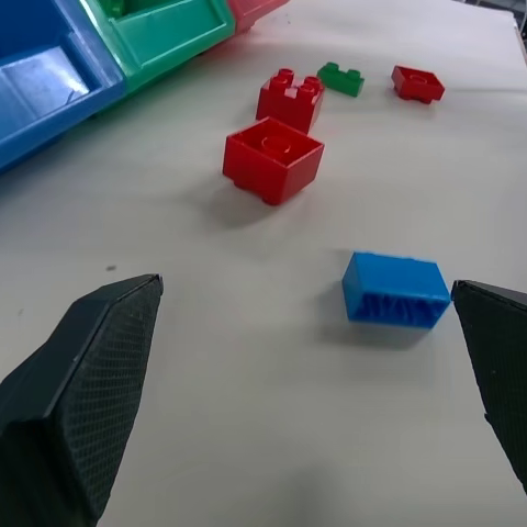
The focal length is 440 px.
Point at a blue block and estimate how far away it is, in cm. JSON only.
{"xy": [396, 290], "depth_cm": 14.6}
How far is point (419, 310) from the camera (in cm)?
15.0
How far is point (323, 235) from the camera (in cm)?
18.7
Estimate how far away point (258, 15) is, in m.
0.31
